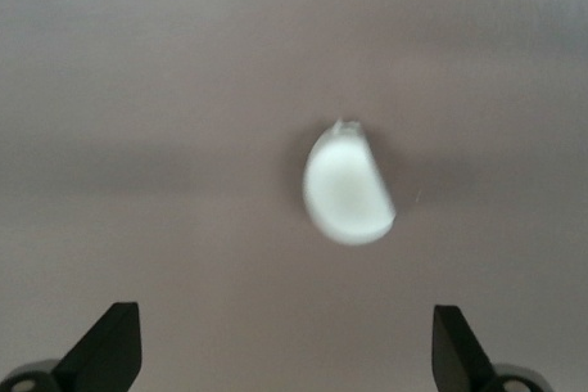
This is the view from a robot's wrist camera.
> Along the gripper's forward direction, how far do the fingertips have left to the bun at [349, 185]? Report lengths in mm. Roughly is fine.
120 mm
> My fingers vs the bun at [349, 185]: how far apart, left to right? Report lengths in mm. Roughly is fine.
right: 28 mm
